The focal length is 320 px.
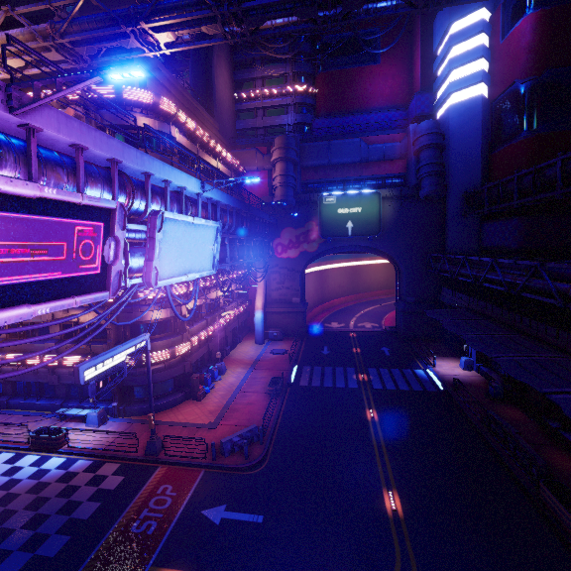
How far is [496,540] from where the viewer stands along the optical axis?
536 inches

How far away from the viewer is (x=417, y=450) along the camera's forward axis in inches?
761

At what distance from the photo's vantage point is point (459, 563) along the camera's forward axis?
1269cm

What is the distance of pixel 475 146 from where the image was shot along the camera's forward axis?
3487cm

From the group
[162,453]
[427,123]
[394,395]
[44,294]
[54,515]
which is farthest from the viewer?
[427,123]

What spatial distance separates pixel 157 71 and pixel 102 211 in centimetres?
2180

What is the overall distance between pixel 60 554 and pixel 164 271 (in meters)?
12.3

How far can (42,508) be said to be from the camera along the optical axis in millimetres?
15367

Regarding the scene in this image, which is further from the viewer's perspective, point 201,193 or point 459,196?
point 459,196

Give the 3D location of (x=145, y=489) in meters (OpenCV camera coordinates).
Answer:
(-7.27, 10.47, 16.51)

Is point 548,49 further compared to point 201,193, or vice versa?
point 548,49

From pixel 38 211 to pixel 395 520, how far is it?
1767 centimetres

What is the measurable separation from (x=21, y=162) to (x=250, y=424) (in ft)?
64.5

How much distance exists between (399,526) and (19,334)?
2878 cm

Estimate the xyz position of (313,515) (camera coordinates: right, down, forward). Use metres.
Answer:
(1.24, 10.40, 14.85)

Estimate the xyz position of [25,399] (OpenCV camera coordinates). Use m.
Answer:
(-20.58, 9.00, 24.61)

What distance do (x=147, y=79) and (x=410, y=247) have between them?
32627mm

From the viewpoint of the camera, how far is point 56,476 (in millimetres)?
17513

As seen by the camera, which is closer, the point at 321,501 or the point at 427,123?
the point at 321,501

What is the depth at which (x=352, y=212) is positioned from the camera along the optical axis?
39.5 m

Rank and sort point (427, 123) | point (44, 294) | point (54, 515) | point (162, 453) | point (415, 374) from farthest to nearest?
1. point (427, 123)
2. point (415, 374)
3. point (162, 453)
4. point (54, 515)
5. point (44, 294)

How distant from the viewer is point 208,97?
38318 mm

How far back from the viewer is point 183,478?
56.6 ft
